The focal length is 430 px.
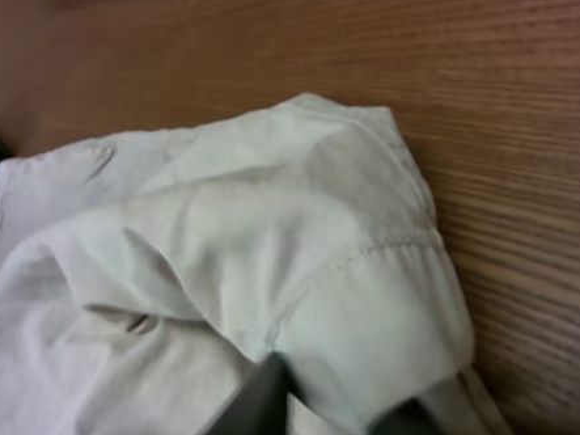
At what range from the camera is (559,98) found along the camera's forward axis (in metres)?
0.14

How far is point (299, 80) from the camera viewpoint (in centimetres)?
24.1

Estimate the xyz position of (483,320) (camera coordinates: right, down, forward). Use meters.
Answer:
(0.060, 0.032, 0.127)

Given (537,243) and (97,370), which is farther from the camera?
(97,370)

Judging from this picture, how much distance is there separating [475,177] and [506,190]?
0.49 inches

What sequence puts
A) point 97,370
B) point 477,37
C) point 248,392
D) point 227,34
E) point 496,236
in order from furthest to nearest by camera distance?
point 227,34, point 477,37, point 97,370, point 496,236, point 248,392

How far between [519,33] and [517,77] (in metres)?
0.02

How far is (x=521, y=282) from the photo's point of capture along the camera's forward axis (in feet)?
0.41

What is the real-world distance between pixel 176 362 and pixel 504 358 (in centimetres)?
10.9

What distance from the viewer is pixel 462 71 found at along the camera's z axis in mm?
175

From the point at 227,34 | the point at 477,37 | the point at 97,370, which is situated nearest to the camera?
the point at 97,370

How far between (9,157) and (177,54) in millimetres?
262

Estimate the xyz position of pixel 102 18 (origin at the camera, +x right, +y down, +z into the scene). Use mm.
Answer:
(-227, -242, 536)

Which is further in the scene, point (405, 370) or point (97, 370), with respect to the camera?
point (97, 370)

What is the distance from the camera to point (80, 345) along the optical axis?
0.17m

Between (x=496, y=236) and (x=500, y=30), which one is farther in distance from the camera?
(x=500, y=30)

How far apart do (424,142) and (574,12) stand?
75 millimetres

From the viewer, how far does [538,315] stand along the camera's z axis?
118 mm

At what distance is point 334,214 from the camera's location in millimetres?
122

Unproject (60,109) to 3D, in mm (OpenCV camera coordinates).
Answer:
(-239, -113, 463)

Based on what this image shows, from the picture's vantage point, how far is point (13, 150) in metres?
0.49

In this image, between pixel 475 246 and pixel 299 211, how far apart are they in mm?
62

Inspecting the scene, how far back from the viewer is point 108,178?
0.936ft
